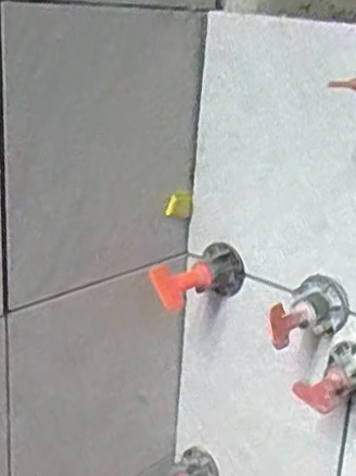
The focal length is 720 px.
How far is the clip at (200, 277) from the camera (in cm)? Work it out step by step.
Edge pixels: (157, 295), (243, 261)
Actual span ~ 5.4 cm
Span in pixels = sqrt((243 - 157)**2 + (295 - 261)**2) = 92 px
Distance from the camera = focal length * actual span / span in pixels = 720 * 5.4 / 92 = 42.3 cm
